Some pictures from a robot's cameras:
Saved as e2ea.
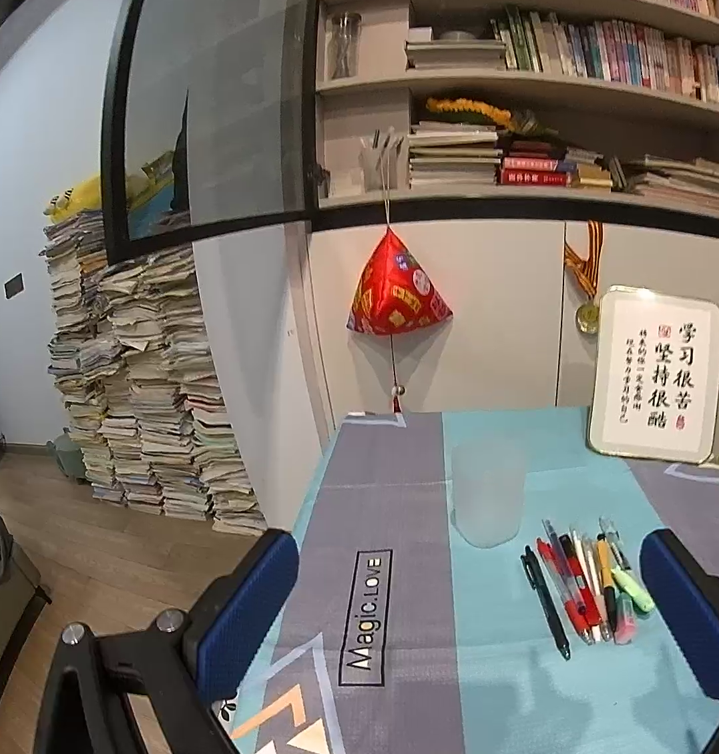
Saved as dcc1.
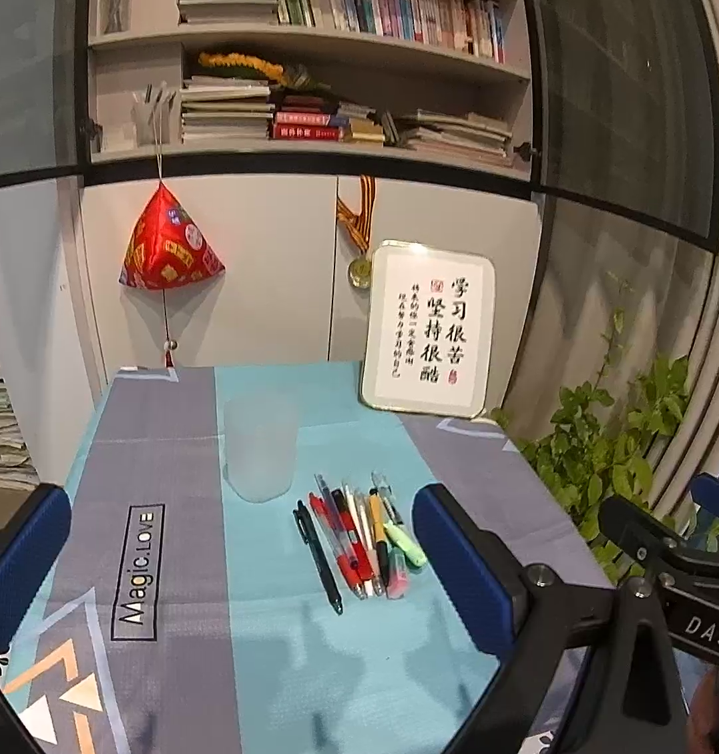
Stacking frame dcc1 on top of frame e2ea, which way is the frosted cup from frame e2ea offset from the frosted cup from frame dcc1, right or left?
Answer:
right
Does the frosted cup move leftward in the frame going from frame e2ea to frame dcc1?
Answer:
yes
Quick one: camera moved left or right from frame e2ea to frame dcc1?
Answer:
right
